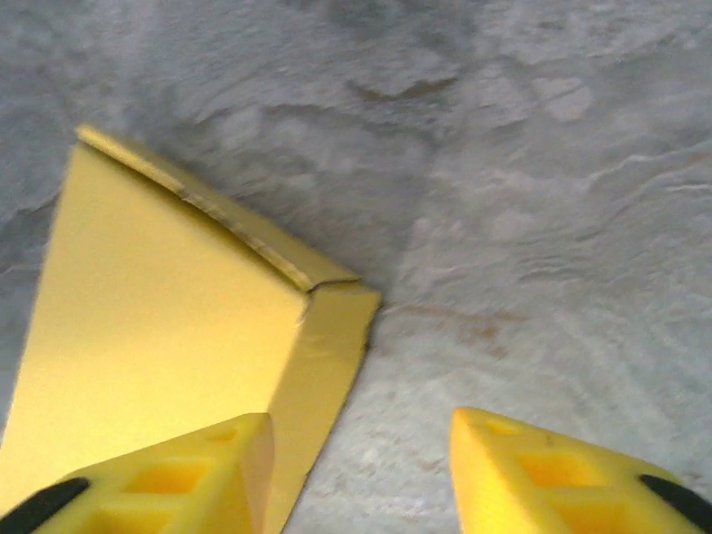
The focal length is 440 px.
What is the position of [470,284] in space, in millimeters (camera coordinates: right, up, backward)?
(35, -5, -135)

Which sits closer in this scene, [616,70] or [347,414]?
[616,70]

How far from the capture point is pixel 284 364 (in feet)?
0.425

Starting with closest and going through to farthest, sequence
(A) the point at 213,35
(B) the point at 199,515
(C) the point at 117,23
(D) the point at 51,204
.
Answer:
(B) the point at 199,515 → (A) the point at 213,35 → (C) the point at 117,23 → (D) the point at 51,204

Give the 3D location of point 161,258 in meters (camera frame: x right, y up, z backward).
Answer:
(-0.069, 0.003, -0.154)

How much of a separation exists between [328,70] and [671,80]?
10.7 cm

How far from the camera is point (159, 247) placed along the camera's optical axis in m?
0.154

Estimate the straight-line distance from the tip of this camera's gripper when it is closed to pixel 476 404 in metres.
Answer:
0.055

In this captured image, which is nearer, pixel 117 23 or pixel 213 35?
pixel 213 35

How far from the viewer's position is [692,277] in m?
0.107

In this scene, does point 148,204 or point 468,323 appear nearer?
point 468,323

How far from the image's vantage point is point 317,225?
16.3 cm

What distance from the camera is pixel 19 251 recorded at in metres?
0.281

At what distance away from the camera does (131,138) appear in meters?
0.220

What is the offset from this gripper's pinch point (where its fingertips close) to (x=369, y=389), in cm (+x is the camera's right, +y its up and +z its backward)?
(0.3, -0.8, -6.0)

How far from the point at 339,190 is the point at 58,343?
0.143 metres

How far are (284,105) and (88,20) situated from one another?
0.511 ft

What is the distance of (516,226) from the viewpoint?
0.420 ft

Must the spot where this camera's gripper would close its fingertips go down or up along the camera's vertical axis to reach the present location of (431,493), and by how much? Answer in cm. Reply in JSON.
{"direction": "down", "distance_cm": 3.9}

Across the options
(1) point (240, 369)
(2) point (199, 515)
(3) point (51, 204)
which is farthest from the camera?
(3) point (51, 204)

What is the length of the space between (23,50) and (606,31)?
330 mm

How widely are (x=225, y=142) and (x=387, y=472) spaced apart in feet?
0.481

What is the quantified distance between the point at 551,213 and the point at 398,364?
0.068m

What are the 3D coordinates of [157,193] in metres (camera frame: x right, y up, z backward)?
(-0.072, 0.027, -0.156)

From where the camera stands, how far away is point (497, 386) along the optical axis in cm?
13.1

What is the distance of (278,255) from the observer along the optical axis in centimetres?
13.3

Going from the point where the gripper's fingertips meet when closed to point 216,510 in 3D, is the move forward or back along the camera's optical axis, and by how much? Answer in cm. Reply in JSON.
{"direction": "back", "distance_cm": 3.2}
